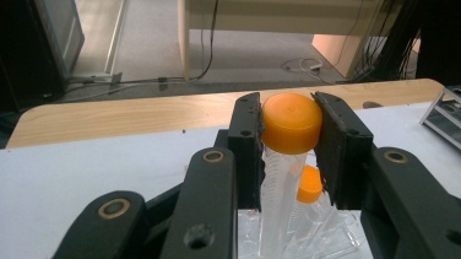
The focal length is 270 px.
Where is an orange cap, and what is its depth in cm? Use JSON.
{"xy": [291, 112], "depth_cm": 10.0}
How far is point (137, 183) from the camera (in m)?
0.28
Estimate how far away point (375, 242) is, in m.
0.07
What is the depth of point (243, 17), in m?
1.45
